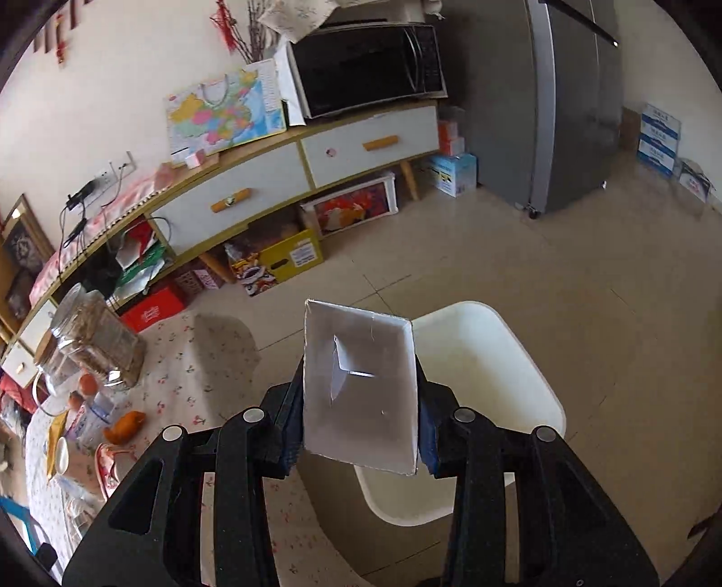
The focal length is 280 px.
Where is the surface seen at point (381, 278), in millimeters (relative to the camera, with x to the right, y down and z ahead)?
(57, -47, 790)

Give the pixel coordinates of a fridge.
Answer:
[564,100]

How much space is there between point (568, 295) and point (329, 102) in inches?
32.61

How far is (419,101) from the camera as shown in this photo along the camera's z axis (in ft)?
2.442

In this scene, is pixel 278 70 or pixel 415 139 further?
pixel 415 139

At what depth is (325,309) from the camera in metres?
0.106

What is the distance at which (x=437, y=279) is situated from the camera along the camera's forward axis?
74.7 cm

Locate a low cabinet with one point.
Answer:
(293,172)

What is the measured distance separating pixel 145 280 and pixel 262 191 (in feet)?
1.465

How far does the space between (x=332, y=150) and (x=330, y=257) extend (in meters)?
0.342

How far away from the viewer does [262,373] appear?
0.646m

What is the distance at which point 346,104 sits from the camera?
63.1 cm

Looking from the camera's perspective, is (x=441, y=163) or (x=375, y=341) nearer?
(x=375, y=341)

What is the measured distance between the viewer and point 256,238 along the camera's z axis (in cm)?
88.6

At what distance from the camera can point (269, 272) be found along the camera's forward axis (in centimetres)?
81.9

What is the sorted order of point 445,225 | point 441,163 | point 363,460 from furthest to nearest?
point 441,163, point 445,225, point 363,460

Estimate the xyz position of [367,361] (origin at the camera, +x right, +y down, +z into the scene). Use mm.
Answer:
(2, 24, 96)

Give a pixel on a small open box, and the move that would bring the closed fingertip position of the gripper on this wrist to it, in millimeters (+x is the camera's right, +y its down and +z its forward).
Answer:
[359, 384], offset (-2, -6, -37)

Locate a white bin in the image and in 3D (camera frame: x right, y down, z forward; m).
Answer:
[488, 398], at (0.203, 0.166, 0.392)

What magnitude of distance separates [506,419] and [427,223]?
727 millimetres

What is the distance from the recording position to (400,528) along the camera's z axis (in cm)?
36.2

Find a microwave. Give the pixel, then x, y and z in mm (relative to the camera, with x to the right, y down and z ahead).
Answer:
[370, 63], at (26, -636, 572)
